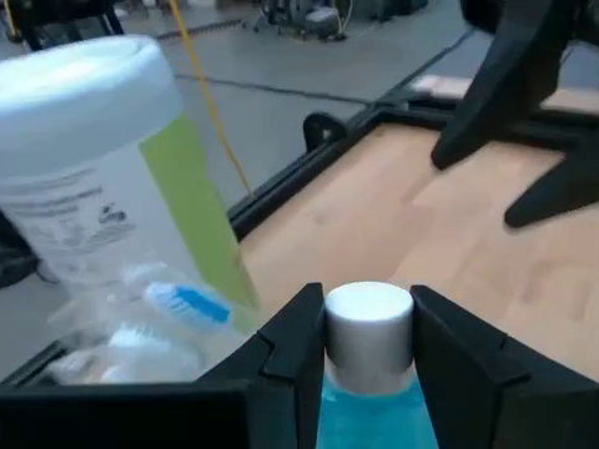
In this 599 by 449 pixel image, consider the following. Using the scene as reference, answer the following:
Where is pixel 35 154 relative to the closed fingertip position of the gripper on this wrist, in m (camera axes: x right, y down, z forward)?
(-0.129, -0.050, 0.069)

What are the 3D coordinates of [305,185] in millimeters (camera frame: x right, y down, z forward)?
(8, -46, 472)

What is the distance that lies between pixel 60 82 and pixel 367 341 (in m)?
0.17

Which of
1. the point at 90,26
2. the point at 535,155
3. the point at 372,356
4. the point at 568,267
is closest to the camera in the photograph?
the point at 372,356

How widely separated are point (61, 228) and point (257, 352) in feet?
0.55

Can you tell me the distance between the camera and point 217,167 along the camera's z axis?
2394 millimetres

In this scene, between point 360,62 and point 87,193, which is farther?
point 360,62

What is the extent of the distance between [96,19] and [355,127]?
253.5cm

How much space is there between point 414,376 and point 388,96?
53.9 cm

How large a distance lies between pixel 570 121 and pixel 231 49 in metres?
4.56

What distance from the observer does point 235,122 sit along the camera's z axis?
2.87 metres

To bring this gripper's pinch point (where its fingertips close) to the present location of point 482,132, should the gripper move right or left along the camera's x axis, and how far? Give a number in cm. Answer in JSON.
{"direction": "right", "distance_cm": 5.1}

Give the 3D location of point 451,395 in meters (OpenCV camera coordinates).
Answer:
(0.029, 0.033, 0.076)

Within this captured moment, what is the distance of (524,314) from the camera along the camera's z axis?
28.2 cm

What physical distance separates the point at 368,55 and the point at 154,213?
368.1 cm

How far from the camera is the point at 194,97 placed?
3.44 meters

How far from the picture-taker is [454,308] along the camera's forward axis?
0.09 meters

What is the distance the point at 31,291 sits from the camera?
71.24 inches

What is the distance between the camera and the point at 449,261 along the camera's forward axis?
33.8 centimetres

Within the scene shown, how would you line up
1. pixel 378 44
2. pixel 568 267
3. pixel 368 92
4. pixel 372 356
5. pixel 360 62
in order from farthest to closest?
1. pixel 378 44
2. pixel 360 62
3. pixel 368 92
4. pixel 568 267
5. pixel 372 356

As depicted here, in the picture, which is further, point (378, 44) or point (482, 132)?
point (378, 44)

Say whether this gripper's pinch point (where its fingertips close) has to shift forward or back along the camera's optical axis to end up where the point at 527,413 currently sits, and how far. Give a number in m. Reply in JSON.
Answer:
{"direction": "back", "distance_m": 0.058}

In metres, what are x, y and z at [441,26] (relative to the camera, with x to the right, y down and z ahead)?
(1.376, -1.917, 3.818)

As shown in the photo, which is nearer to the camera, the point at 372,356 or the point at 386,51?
the point at 372,356

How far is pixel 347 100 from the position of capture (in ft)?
9.27

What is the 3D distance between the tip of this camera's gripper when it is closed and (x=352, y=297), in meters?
0.01

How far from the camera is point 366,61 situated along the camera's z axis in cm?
340.5
